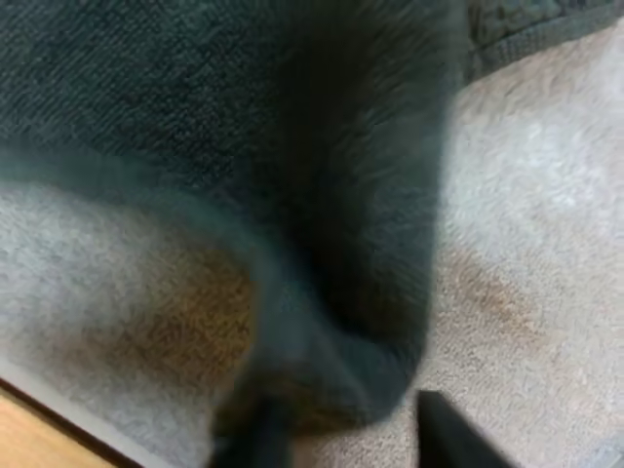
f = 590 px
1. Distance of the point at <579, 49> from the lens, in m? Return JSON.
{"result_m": 0.166}
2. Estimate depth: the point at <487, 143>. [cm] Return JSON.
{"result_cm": 16.4}
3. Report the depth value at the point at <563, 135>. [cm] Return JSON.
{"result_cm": 17.0}
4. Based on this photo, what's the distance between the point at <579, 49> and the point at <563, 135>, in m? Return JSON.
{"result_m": 0.024}
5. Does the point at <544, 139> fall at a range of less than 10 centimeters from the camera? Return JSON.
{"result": false}
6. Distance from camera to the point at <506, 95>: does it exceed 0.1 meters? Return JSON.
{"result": true}
